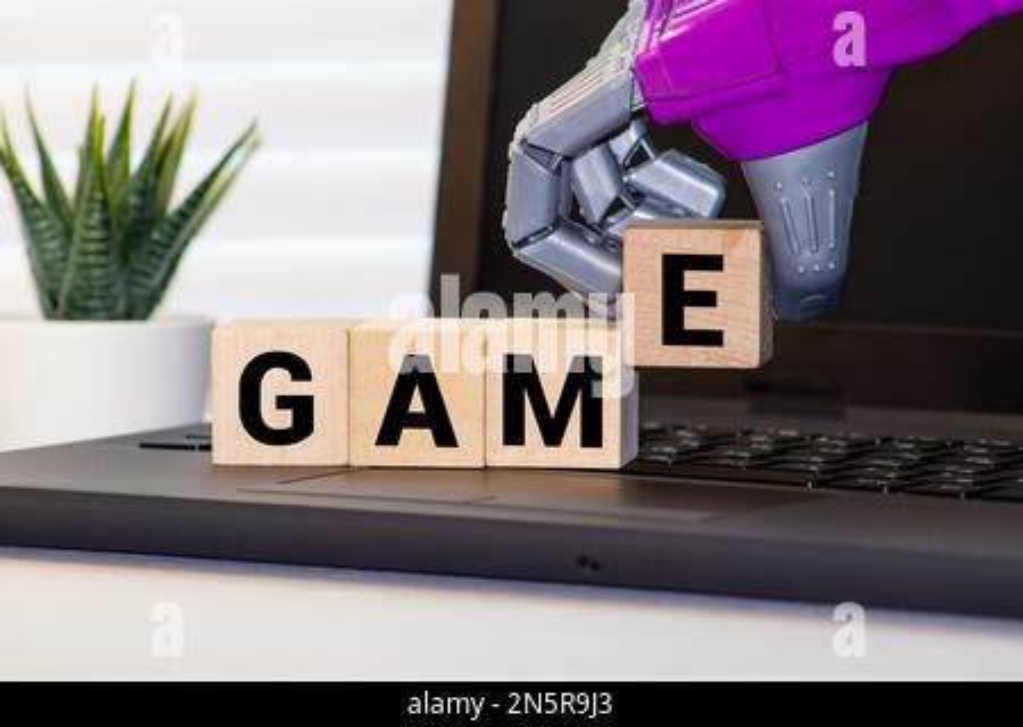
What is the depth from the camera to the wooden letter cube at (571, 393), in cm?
83.3
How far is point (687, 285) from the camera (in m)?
0.842
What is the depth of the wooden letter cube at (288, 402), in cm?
84.1
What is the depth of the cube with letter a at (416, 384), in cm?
83.6
